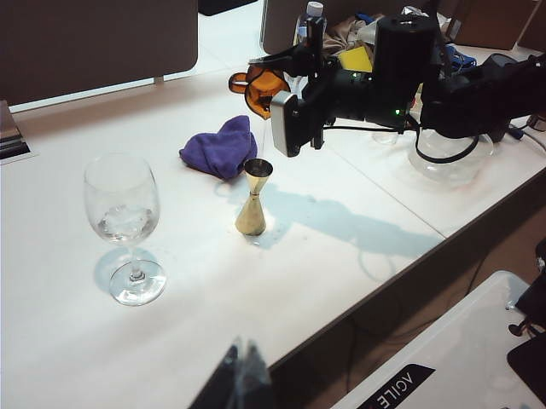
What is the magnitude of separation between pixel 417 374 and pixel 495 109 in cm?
34.5

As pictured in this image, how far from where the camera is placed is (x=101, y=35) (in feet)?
2.556

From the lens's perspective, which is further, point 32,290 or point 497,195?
point 497,195

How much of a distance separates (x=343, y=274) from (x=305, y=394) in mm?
707

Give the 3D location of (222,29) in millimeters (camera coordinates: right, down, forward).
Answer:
(-183, -556, 1226)

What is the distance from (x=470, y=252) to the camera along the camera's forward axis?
5.400 ft

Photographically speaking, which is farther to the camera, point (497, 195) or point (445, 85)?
point (497, 195)

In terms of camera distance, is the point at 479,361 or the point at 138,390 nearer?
the point at 138,390

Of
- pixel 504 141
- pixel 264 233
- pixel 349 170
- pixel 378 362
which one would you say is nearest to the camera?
pixel 264 233

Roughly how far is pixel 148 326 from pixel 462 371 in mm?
423

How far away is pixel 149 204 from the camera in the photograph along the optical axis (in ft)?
1.410

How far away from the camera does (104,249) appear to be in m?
0.582

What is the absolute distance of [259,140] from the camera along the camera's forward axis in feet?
2.733

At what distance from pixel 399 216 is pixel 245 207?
295 millimetres

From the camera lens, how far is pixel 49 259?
557 mm

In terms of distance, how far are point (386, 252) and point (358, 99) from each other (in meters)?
0.295

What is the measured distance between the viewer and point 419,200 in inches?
29.87

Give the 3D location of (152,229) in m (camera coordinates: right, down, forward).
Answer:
(-0.151, 0.028, 0.456)

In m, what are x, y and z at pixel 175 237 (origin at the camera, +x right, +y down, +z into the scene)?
(-0.167, 0.051, 0.616)

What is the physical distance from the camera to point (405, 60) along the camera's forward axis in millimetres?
408

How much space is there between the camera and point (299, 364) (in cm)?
121.2

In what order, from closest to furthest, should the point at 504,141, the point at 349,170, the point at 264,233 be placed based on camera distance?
1. the point at 264,233
2. the point at 349,170
3. the point at 504,141

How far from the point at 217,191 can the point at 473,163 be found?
51.6 cm
